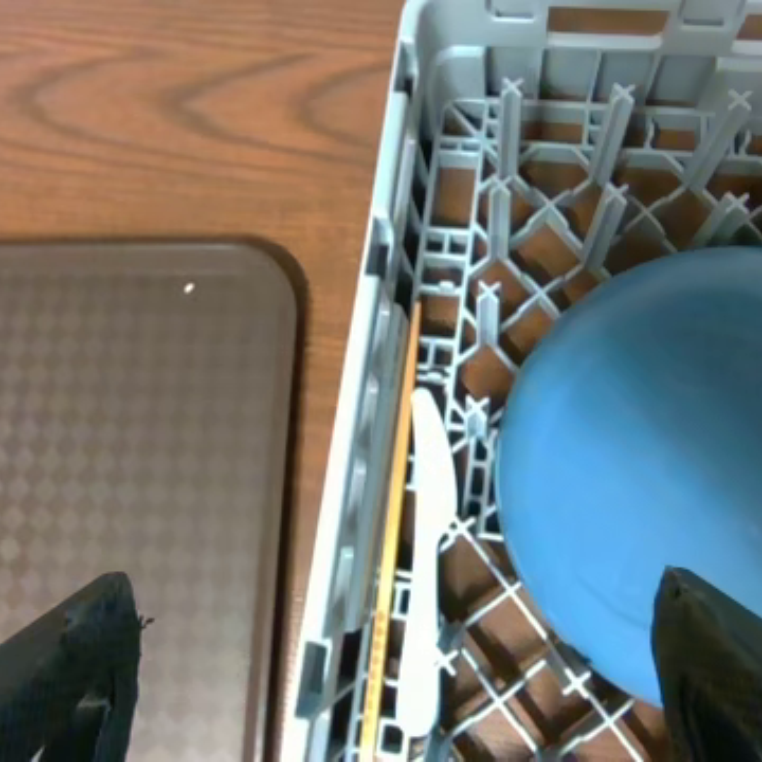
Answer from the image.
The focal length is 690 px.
the dark brown serving tray near (98, 466) depth along approach from the jaw tips	10.8 inches
the blue plate near (756, 430) separation from fingertips	7.6 inches
fingertip-to-dark brown serving tray near (98, 466) lateral offset	left: 7.1 inches
